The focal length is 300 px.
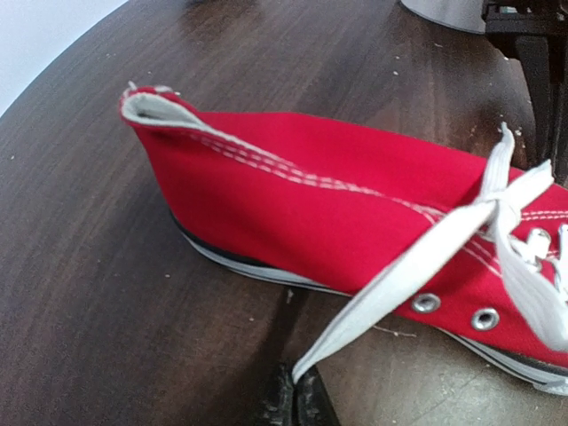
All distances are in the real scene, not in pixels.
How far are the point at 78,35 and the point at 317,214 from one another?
1.563 feet

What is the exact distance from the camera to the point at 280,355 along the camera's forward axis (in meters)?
0.107

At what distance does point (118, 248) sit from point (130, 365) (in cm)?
5.9

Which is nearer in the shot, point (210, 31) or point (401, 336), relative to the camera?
point (401, 336)

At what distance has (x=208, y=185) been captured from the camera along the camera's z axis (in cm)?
7.9

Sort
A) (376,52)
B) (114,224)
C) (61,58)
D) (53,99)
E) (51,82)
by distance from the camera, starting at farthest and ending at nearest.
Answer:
1. (61,58)
2. (51,82)
3. (53,99)
4. (376,52)
5. (114,224)

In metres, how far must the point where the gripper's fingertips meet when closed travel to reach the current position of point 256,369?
0.019

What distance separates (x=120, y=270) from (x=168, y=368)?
5.4 cm

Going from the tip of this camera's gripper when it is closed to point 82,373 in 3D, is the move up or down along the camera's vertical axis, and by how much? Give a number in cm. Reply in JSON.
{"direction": "down", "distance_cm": 1.9}

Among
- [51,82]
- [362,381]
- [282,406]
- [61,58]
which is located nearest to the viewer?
[282,406]

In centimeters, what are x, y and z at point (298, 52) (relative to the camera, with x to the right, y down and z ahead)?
(0.5, -12.4, 19.6)

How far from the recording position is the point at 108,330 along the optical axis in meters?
0.115

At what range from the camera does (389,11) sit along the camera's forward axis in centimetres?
22.7

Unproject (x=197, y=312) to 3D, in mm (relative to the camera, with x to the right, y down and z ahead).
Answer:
(-39, 38, 117)

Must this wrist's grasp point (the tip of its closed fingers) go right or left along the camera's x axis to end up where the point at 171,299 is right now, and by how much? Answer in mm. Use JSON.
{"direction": "left", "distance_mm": 53}

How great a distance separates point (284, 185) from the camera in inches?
2.80

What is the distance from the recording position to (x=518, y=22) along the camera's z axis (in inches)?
4.00

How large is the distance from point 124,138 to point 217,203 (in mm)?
136

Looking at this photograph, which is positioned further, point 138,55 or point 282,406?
point 138,55

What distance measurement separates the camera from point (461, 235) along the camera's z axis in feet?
0.215

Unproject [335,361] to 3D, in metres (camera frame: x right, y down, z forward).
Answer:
(0.016, 0.053, 0.104)

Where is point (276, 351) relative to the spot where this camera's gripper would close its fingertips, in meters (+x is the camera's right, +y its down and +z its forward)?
(-0.007, -0.003, 0.014)

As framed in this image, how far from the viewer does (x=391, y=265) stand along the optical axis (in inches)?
2.68

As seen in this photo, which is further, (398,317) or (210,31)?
(210,31)

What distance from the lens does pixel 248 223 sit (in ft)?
0.265

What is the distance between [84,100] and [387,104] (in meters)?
0.245

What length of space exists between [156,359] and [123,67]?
248 mm
